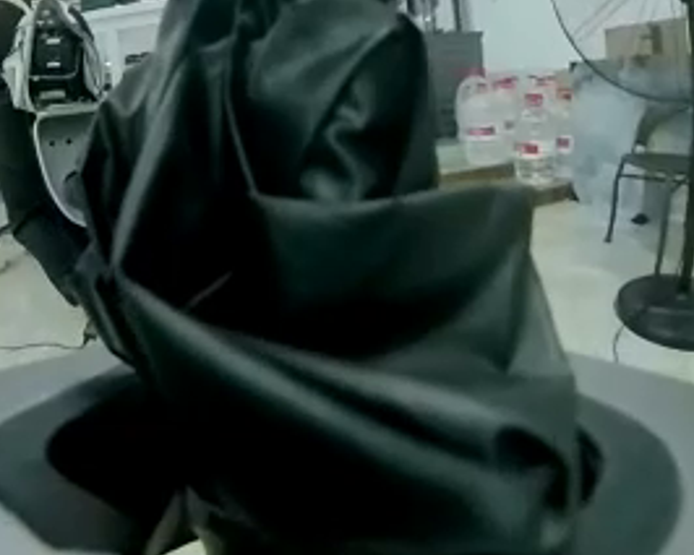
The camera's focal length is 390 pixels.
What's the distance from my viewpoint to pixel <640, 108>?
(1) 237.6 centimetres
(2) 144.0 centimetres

2

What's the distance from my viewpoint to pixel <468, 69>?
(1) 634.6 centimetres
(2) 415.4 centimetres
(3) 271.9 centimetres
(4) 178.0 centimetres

3

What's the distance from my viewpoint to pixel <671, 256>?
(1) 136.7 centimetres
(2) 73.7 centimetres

1

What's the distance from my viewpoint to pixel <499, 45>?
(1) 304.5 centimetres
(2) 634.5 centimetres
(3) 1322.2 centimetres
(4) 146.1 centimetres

1

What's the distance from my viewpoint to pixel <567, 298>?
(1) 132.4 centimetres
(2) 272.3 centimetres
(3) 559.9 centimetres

1

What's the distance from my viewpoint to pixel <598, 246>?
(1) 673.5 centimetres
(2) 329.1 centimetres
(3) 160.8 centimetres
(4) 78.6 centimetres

3

